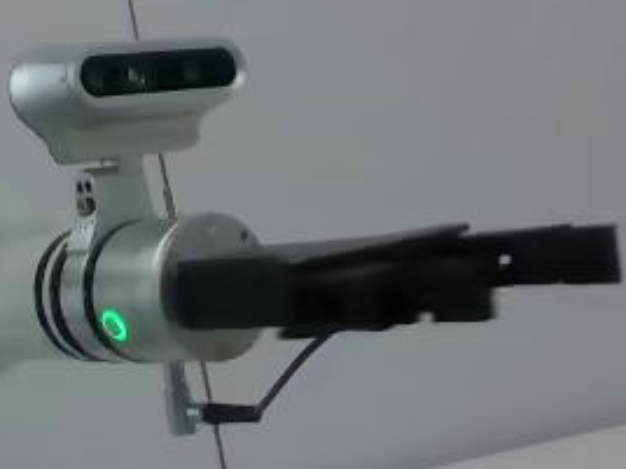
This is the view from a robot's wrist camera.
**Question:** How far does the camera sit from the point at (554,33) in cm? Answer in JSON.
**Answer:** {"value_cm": 93}

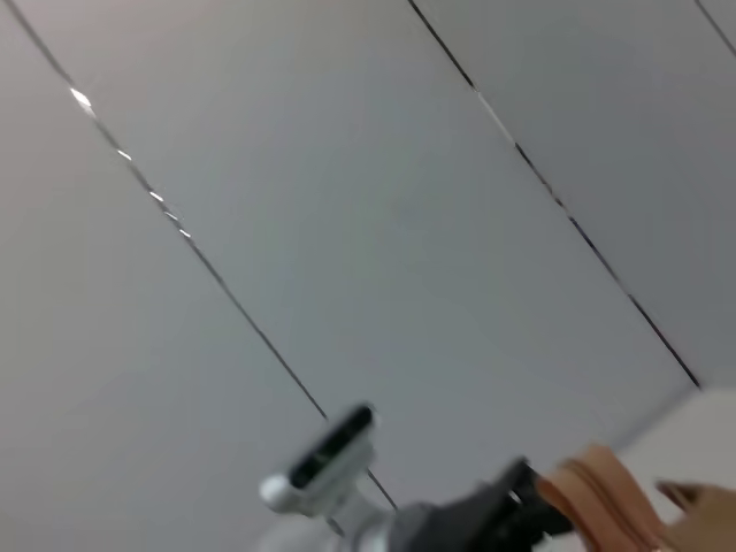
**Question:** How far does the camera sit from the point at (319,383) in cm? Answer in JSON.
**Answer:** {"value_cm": 85}

